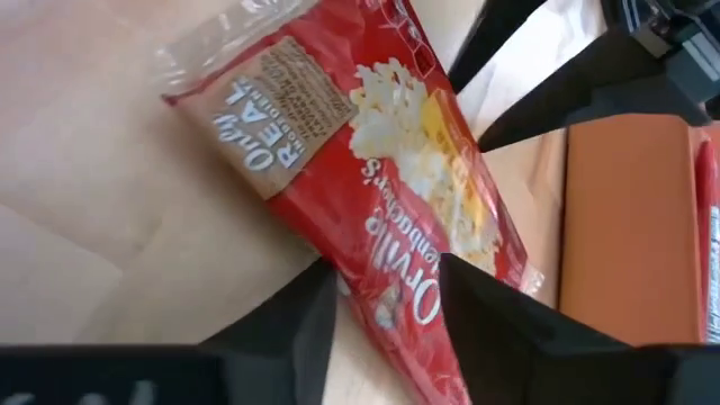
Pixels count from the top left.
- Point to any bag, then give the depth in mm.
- column 389, row 286, 112mm
